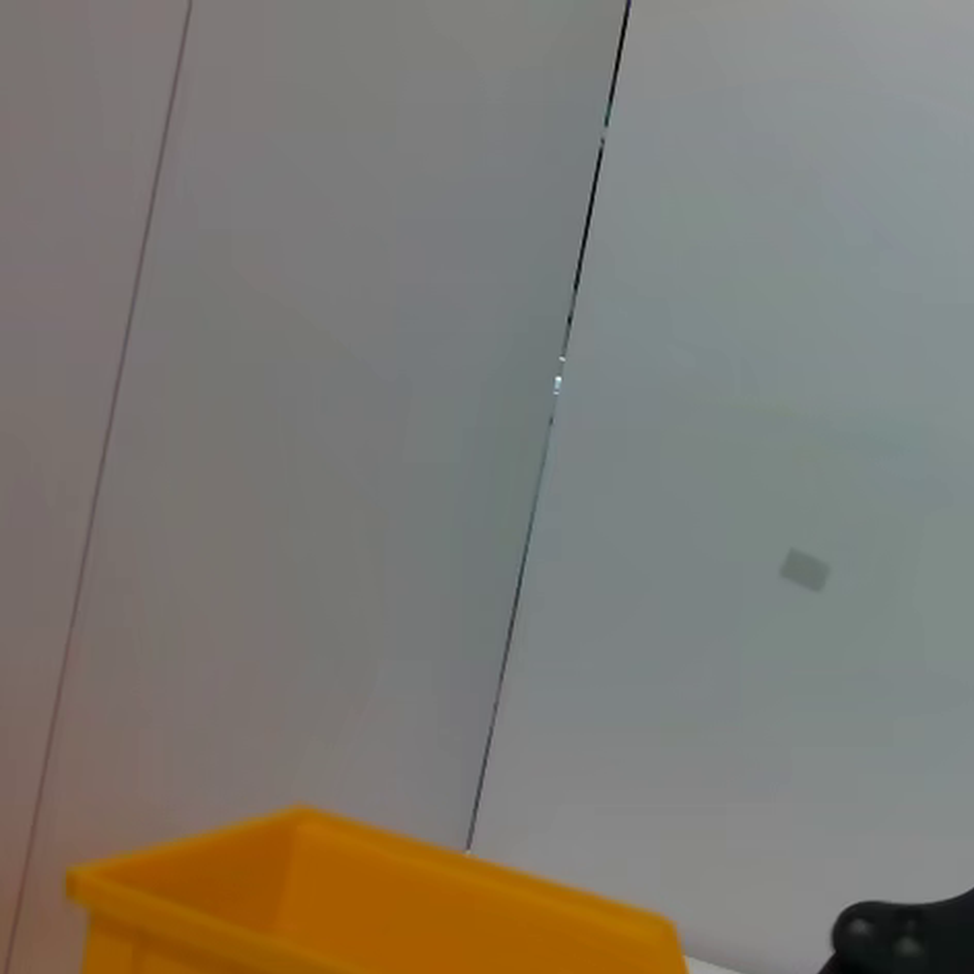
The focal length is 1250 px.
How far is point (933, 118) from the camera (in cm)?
81.1
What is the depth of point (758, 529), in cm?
83.2
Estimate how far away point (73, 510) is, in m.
0.49
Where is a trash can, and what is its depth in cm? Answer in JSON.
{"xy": [374, 908], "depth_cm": 54.4}
